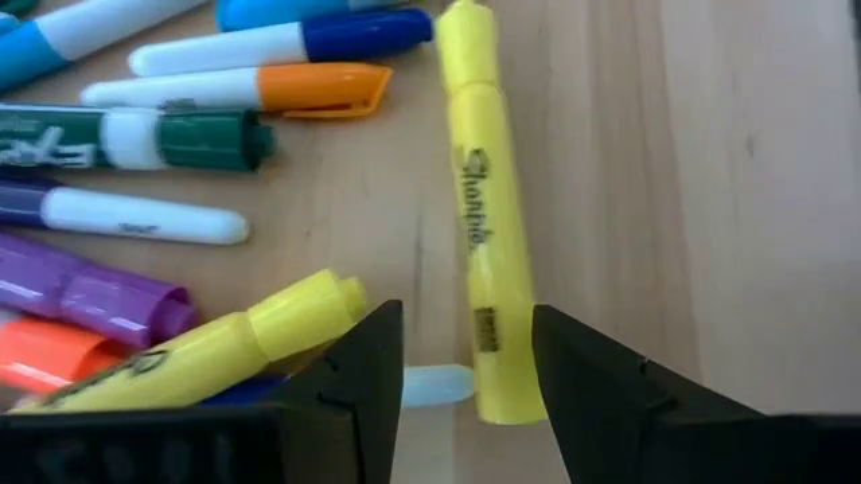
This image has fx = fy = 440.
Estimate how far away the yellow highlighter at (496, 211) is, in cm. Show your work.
Actual span ~ 1.7 cm
Opposite edges: (460, 216), (521, 209)
Span in the image = sqrt((521 - 460)**2 + (216 - 209)**2) = 61 px
Depth = focal length * actual span / span in the image = 440 * 1.7 / 61 = 12.3 cm
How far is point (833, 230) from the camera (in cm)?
14.0
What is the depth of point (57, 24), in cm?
12.2
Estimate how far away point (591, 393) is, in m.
0.076
